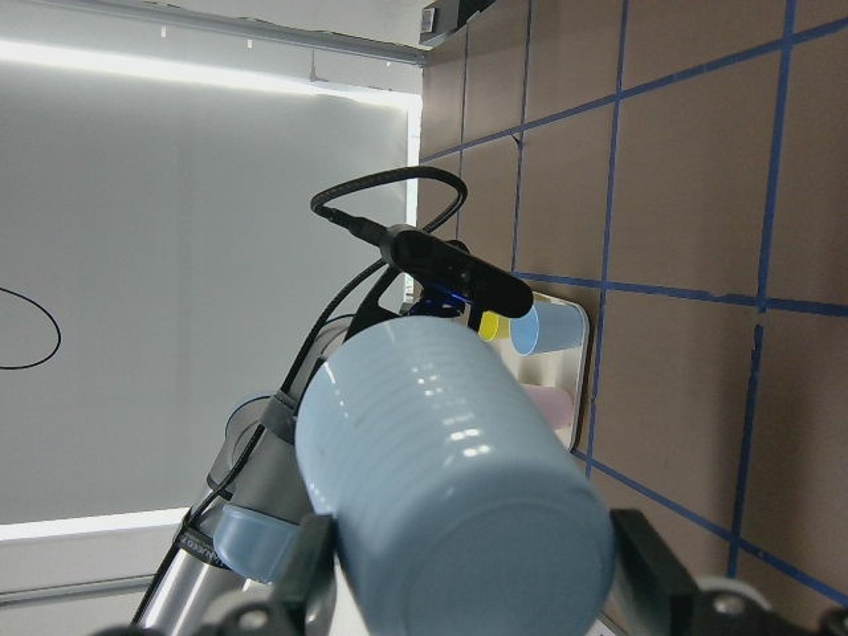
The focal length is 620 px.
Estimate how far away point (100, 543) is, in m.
1.571
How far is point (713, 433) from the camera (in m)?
0.639
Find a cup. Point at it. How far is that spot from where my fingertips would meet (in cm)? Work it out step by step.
Where the fingertips would meet: at (471, 539), depth ≈ 16.0 cm
Cup: at (475, 530), depth ≈ 12.5 cm
Ahead = object depth − fingertip depth = 12.5 − 16.0 = -3.5 cm
Right of the fingertips ≈ -0.2 cm
Down from the fingertips ≈ -1.4 cm
Distance = √(ahead² + right² + down²) = √((-3.5)² + (-0.2)² + (-1.4)²) = 3.8 cm
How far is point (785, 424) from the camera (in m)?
0.562
